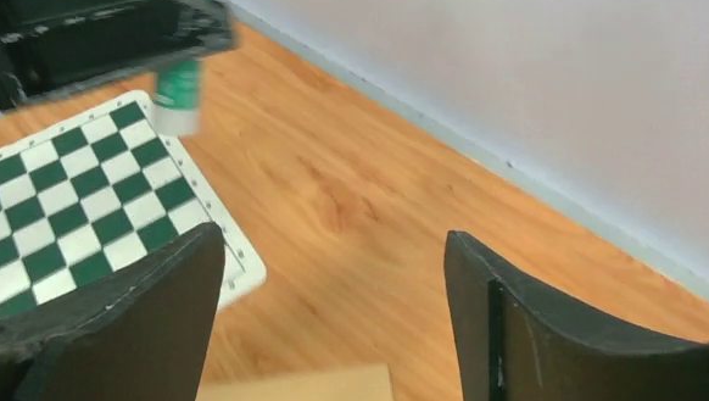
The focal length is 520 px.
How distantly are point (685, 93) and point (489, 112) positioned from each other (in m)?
0.210

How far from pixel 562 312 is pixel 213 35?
6.53 inches

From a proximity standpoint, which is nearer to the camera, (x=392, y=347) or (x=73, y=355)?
(x=73, y=355)

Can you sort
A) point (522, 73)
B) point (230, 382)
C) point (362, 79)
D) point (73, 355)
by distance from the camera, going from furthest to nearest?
point (362, 79) → point (522, 73) → point (230, 382) → point (73, 355)

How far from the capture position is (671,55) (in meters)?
0.425

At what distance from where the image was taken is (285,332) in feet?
1.667

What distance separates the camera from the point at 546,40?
1.629 ft

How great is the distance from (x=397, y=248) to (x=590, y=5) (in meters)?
0.295

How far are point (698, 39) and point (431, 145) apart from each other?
0.301 m

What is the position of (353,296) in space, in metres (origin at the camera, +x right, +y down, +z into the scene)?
(-0.001, 0.096, 0.529)

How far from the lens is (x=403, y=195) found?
0.597 meters

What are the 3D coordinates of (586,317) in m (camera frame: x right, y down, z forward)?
(0.036, 0.018, 0.082)

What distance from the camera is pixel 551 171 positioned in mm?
601

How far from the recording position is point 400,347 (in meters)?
0.501

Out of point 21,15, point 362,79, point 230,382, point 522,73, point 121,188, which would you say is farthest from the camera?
point 362,79

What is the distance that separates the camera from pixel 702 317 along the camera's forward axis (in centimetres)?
52.2

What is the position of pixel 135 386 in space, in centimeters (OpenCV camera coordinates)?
(-3.9, 3.3, 9.4)

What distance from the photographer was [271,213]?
1.911ft

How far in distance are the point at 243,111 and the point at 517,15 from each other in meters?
0.351

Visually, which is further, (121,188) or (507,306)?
(121,188)

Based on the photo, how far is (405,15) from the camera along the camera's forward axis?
23.68 inches

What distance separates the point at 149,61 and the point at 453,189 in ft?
1.493
